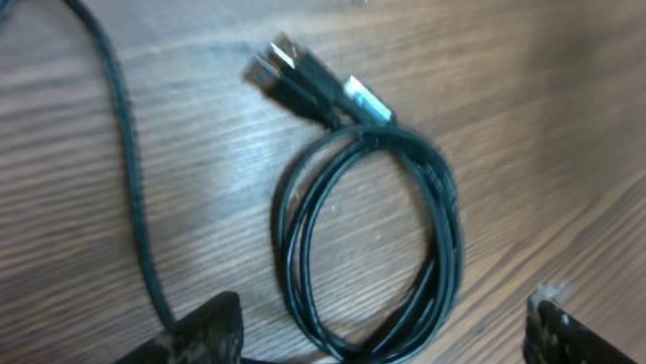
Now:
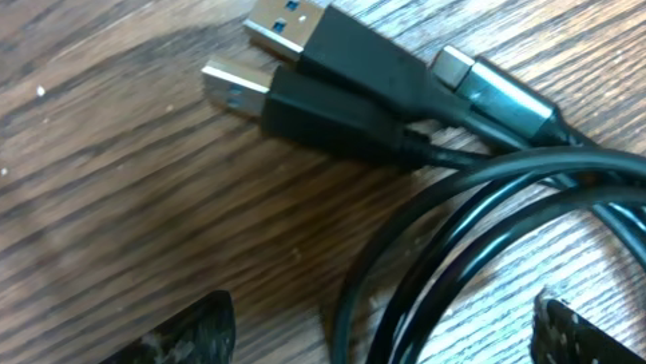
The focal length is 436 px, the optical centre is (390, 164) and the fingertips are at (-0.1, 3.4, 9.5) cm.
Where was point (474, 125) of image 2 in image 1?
[357, 115]
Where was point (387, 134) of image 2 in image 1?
[323, 108]
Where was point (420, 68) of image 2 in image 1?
[340, 86]
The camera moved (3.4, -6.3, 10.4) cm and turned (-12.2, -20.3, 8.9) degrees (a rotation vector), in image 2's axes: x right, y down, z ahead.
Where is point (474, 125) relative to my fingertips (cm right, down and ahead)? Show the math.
Same point in image 1: (357, 115)
Lens distortion: small
Corrected for the turn = (357, 115) rotated by (12.2, 20.3, -8.9) degrees = (501, 7)
Shift in y = 7 - 125 = -118 px
Pixels from centre = 7 - 164 = -157 px
Depth = (focal length × move down - pixels from centre × move ahead) / shift = (436 × (-6.3) - (-157) × 10.4) / (-118) = (-2746.8 - (-1632.8)) / (-118) = -1114 / (-118) = 9.4 cm
Right of the camera = (x - centre x) × depth / focal length = (474 - 390) × 9.4 / 436 = 1.8 cm
Down from the camera = (y - centre y) × depth / focal length = (125 - 164) × 9.4 / 436 = -0.8 cm
From the fingertips = (right, down, depth) - fingertips = (1.8, -0.8, 9.4) - (-0.1, 3.4, 9.5) = (1.9, -4.2, -0.1) cm
Between the fingers? no
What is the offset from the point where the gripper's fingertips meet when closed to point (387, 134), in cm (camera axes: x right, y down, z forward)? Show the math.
Same point in image 1: (323, 108)
Lens distortion: small
Corrected for the turn = (323, 108) rotated by (12.2, 20.3, -8.9) degrees = (464, 8)
Shift in y = 8 - 134 = -126 px
Pixels from centre = 8 - 164 = -156 px
Depth = (focal length × move down - pixels from centre × move ahead) / shift = (436 × (-6.3) - (-156) × 10.4) / (-126) = (-2746.8 - (-1622.4)) / (-126) = -1124.4 / (-126) = 8.9 cm
Right of the camera = (x - centre x) × depth / focal length = (387 - 390) × 8.9 / 436 = -0.1 cm
Down from the camera = (y - centre y) × depth / focal length = (134 - 164) × 8.9 / 436 = -0.6 cm
From the fingertips = (right, down, depth) - fingertips = (-0.1, -0.6, 8.9) - (-0.1, 3.4, 9.5) = (0.0, -4.0, -0.6) cm
Between the fingers? no
